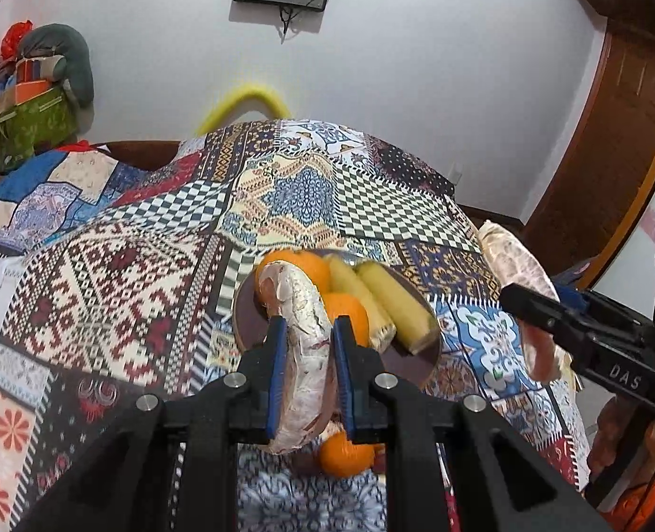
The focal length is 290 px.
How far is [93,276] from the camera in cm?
22.2

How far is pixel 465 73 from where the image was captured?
1.179 m

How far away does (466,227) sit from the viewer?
1.900 ft

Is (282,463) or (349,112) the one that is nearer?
(282,463)

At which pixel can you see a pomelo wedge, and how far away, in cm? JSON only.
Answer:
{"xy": [520, 258], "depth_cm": 16.5}

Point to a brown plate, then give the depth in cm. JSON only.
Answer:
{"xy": [245, 324], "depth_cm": 22.8}

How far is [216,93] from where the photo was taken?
111.2 cm

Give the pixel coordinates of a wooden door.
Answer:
[619,145]

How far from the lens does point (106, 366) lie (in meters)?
0.160

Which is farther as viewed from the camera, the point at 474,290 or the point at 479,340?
the point at 474,290

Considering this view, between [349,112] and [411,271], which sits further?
[349,112]

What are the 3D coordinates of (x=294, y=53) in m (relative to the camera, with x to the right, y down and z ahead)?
(-0.139, -0.951, 1.049)

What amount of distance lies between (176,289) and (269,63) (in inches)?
49.48

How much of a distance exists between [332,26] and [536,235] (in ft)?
6.382

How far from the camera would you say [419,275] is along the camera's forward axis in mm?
353

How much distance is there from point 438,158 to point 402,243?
1.421 m

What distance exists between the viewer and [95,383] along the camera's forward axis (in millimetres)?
149

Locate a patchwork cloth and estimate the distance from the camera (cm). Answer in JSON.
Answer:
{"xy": [122, 287], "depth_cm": 21.5}

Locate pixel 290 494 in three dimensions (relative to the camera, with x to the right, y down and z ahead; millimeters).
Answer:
(-22, 150, 146)

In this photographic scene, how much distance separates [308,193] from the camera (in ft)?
1.357

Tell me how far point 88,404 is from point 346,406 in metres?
0.194

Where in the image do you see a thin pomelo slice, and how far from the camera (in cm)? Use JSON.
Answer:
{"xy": [300, 319], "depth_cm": 12.2}
